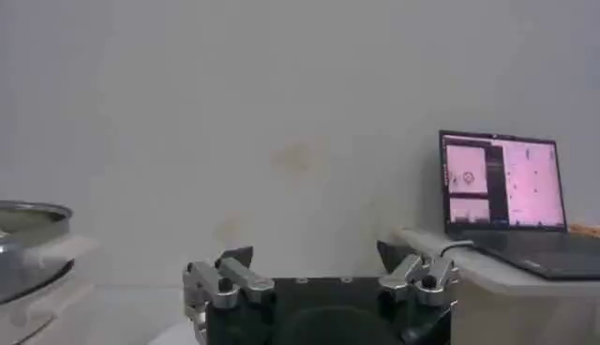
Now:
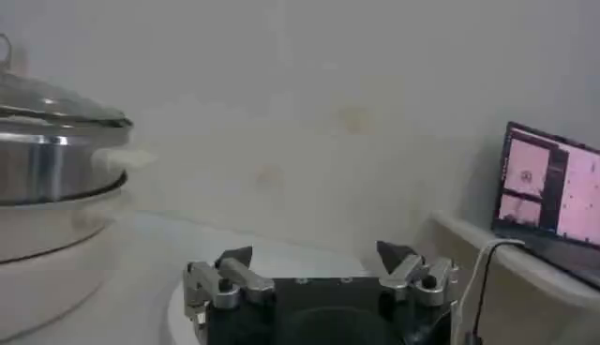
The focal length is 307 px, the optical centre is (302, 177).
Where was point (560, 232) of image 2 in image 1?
[512, 222]
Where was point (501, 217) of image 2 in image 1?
[452, 220]
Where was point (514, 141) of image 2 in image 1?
[448, 147]
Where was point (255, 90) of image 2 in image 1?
[199, 151]
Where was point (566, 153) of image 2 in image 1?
[500, 147]
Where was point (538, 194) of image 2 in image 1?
[483, 191]
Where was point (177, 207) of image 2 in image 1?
[146, 275]
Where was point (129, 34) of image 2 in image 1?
[74, 125]
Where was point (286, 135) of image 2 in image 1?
[237, 186]
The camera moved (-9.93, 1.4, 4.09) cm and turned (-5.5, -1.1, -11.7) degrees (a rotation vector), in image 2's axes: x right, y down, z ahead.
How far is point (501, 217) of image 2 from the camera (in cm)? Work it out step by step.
Same point in image 1: (452, 220)
Lens distortion: small
With the camera's turn undone = (452, 220) rotated by (5.5, 1.1, 11.7) degrees = (448, 221)
Parallax in x = 448 − 501 = -53 px
Pixels from centre = 448 − 302 = 146 px
Depth = (focal length × move right − pixels from centre × move ahead) ÷ parallax = (307 × (-9.93) − 146 × 4.09) ÷ (-53) = (-3048.51 − 597.14) ÷ (-53) = -3645.65 ÷ (-53) = 68.8 cm
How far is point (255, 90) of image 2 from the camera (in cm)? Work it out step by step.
Same point in image 1: (199, 151)
Lens distortion: small
With the camera's turn undone = (199, 151) rotated by (5.5, 1.1, 11.7) degrees = (214, 101)
Parallax in x = 214 − 255 = -41 px
Pixels from centre = 214 − 302 = -88 px
Depth = (focal length × move right − pixels from centre × move ahead) ÷ parallax = (307 × (-9.93) − (-88) × 4.09) ÷ (-41) = (-3048.51 − (-359.92)) ÷ (-41) = -2688.59 ÷ (-41) = 65.6 cm
